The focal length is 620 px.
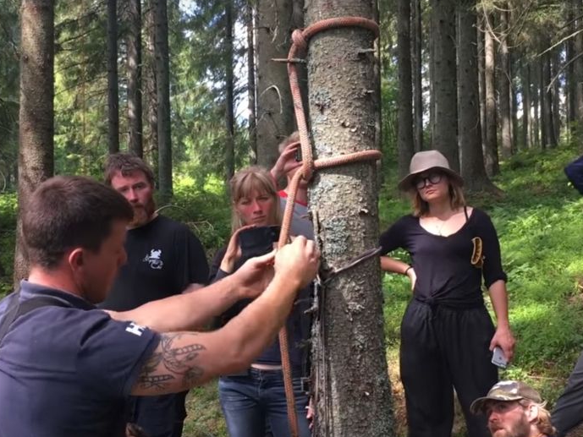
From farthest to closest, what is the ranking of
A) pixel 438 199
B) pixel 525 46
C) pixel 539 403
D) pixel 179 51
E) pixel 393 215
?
pixel 179 51
pixel 525 46
pixel 393 215
pixel 438 199
pixel 539 403

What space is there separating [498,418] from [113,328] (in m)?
1.94

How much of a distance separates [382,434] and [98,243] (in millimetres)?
1336

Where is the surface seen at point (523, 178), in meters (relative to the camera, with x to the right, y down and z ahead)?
(5.59, -0.96, 15.37)

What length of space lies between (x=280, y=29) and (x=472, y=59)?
6.79 metres

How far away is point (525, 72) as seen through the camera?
3749cm

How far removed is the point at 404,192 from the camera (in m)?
3.54

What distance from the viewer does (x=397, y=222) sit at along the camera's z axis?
136 inches

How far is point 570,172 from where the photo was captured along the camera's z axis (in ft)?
12.5

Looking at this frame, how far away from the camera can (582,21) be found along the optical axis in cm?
2049

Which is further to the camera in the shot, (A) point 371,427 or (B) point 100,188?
(A) point 371,427

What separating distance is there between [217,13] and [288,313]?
65.6ft

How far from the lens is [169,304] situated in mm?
2265

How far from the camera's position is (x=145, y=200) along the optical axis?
3222 mm

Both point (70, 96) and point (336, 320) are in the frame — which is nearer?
point (336, 320)

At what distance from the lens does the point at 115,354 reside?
4.99 feet

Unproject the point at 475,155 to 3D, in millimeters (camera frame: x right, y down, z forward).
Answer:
(3763, -1282, 12959)

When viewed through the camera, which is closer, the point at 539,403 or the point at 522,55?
the point at 539,403

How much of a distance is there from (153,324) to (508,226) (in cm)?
855

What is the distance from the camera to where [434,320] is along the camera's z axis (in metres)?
3.21

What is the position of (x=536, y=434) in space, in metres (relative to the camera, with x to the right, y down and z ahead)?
(1.04, 0.92, 2.72)

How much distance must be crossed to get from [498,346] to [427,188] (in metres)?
0.86

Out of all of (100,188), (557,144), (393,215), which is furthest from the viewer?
(557,144)
